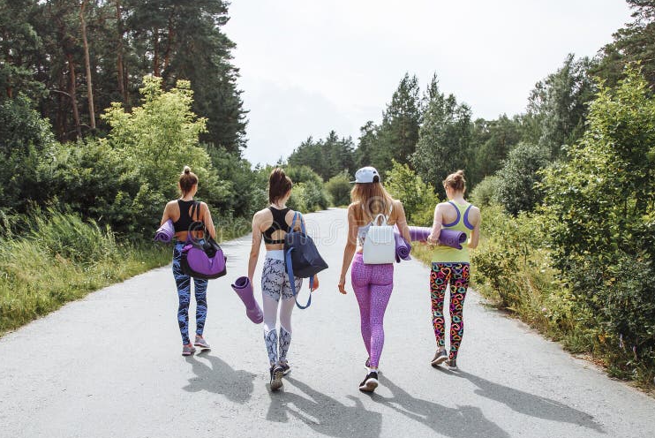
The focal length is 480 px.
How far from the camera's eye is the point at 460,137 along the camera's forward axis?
5472cm

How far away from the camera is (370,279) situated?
4.29m

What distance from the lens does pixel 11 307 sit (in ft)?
20.8

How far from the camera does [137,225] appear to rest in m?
13.2

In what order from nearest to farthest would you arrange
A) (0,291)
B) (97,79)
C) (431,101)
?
1. (0,291)
2. (97,79)
3. (431,101)

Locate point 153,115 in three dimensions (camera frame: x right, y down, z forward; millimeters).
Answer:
(-6464, -3845, 17784)

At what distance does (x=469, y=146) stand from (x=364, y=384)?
56912 millimetres

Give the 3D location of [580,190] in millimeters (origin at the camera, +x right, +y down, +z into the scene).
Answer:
(2873, -326, 5515)

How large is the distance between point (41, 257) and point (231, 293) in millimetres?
3745

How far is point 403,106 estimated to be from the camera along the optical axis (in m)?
67.7

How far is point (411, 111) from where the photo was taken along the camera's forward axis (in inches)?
2657

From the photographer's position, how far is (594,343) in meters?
5.09

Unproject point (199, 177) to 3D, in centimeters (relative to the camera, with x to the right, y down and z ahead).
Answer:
(-514, -165, 1934)

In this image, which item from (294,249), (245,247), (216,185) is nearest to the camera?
(294,249)

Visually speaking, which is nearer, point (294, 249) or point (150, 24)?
point (294, 249)

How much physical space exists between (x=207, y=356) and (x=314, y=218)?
32.5 m

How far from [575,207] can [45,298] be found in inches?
283

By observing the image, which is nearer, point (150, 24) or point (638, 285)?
point (638, 285)

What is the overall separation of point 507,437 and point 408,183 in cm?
2266

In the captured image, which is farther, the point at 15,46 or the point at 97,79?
the point at 97,79

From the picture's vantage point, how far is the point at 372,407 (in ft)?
12.6

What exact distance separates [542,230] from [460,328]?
2019mm

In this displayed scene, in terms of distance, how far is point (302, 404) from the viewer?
153 inches
